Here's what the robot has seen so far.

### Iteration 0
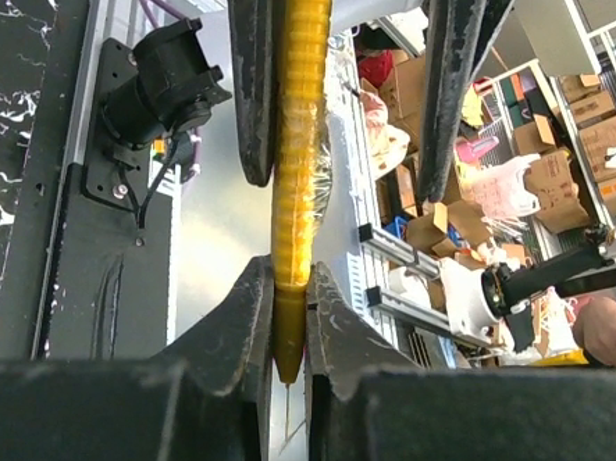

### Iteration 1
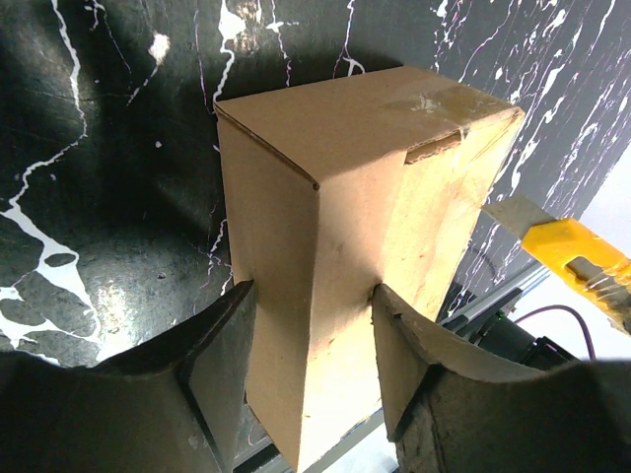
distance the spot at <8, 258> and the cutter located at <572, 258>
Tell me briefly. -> About 180 mm.
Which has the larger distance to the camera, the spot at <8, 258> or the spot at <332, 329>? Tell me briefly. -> That would be the spot at <332, 329>.
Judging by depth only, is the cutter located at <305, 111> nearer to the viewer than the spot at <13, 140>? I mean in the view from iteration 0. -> yep
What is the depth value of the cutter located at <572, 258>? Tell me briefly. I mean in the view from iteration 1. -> The depth is 140 mm.
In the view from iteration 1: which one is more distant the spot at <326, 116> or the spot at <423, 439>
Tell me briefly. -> The spot at <326, 116>, I'd say.
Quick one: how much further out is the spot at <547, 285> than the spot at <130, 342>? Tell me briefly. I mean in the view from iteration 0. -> Around 541 mm, I think.
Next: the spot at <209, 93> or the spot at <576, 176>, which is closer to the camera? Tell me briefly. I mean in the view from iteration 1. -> That would be the spot at <209, 93>.
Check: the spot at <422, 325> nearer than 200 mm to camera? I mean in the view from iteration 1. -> yep
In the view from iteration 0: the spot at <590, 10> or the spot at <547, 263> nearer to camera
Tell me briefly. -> The spot at <547, 263>, by the look of it.
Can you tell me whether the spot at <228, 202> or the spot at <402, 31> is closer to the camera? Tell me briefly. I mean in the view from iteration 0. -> The spot at <228, 202> is the nearer one.
